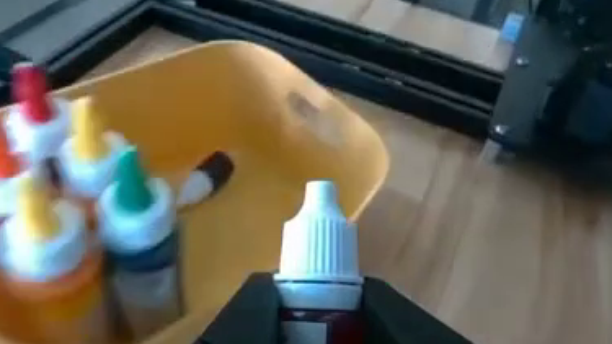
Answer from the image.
1. Is it the case that the spot at (542, 189) is closer to the camera than the spot at (35, 51)? Return JSON.
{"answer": true}
2. Quick check: how far is the spot at (542, 189) from the spot at (175, 28), in centimetres? A rough figure will do. Return JSON.
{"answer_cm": 33}
3. Looking at this photo, what's the depth of the spot at (175, 28), in centimetres? A rough figure will do. Return JSON.
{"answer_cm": 48}
4. Given the spot at (206, 7) and the spot at (498, 261), return the one farther from the camera. Return JSON.
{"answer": "spot at (206, 7)"}
5. how about the spot at (226, 330), is it farther than 10 cm from the camera
Return JSON.
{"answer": false}
6. At what distance from the camera does the spot at (239, 123) appear, in centimetres? A rough figure will do. Return JSON.
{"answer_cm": 35}
